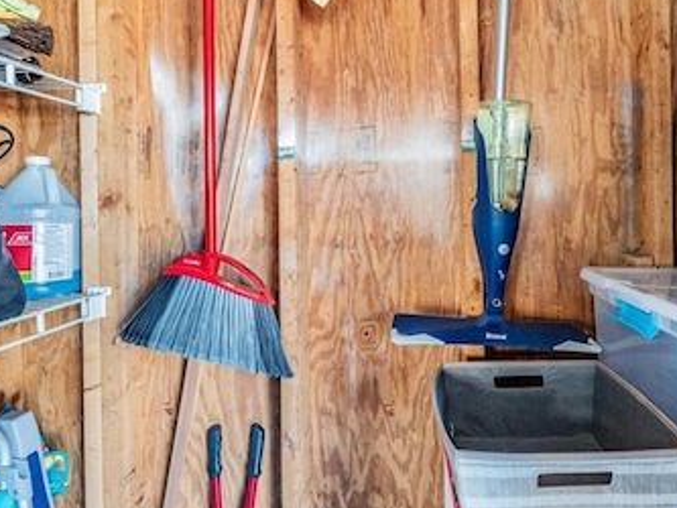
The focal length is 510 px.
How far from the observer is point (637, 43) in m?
1.02

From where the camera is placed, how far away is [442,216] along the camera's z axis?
44.2 inches

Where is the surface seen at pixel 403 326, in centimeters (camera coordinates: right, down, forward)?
(13, 14, 100)

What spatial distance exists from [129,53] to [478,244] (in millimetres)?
833

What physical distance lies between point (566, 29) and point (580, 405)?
0.81m

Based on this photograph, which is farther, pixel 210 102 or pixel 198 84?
pixel 198 84

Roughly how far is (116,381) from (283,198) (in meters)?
0.49

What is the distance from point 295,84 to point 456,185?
420mm

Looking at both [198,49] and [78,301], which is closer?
[78,301]

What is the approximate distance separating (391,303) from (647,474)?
0.61m

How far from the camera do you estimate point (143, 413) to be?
1201mm

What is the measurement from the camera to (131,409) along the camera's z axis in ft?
3.75

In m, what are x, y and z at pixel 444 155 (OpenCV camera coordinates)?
(0.24, -0.23, 1.11)

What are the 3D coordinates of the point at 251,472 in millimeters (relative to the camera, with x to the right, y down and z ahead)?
(-179, 467, 1174)

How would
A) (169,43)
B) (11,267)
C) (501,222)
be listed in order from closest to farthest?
(11,267) < (501,222) < (169,43)

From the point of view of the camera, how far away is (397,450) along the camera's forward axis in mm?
1178

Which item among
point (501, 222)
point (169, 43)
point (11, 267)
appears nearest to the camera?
point (11, 267)

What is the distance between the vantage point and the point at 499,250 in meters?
0.96

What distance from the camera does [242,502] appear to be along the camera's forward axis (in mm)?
1242

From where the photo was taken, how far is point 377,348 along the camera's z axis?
116 cm

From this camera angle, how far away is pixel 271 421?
122cm

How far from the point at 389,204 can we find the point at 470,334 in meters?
0.35

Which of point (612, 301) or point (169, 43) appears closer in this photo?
point (612, 301)
